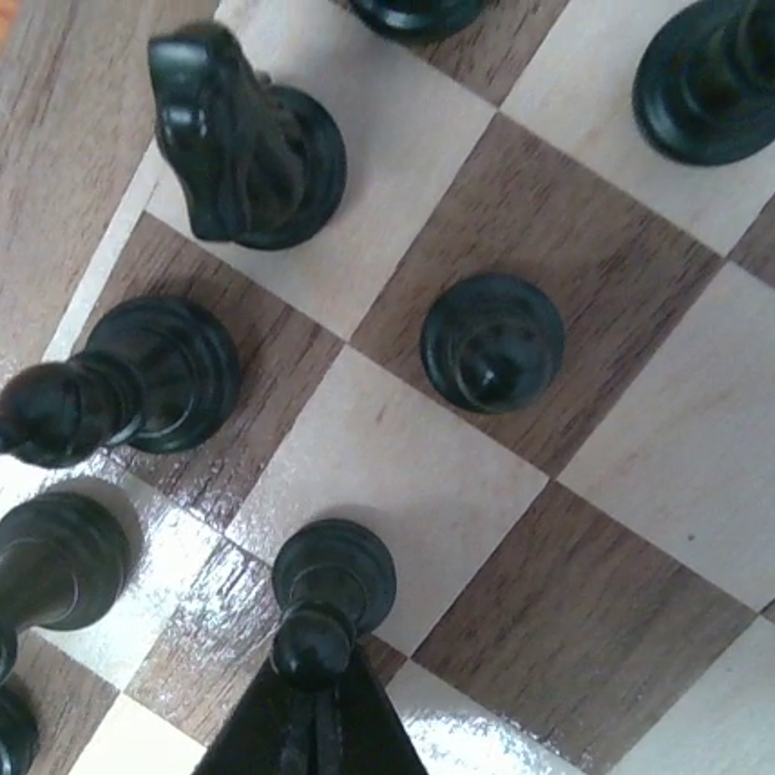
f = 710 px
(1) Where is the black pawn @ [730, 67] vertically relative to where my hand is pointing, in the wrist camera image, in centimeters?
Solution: 7.4cm up.
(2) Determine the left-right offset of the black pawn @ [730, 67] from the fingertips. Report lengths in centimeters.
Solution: 3.4cm to the right.
